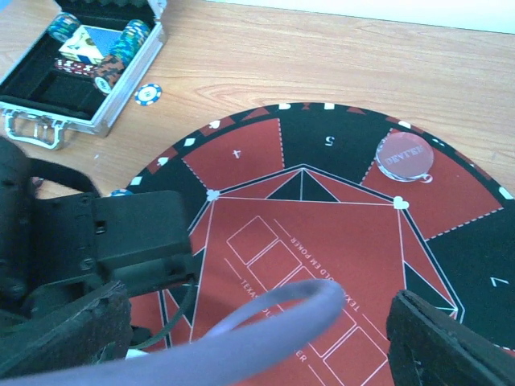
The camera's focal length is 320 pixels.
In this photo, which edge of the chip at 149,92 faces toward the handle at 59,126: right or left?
left
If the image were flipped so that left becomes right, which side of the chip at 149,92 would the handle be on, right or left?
right
